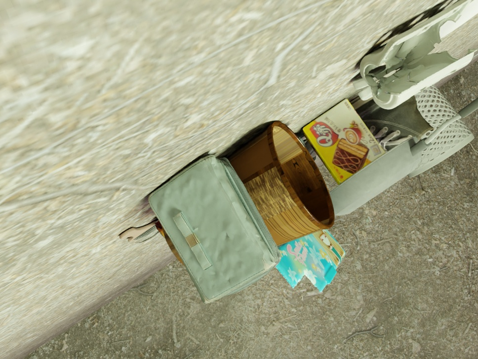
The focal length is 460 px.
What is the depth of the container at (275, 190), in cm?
53.5
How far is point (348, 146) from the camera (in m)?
0.680
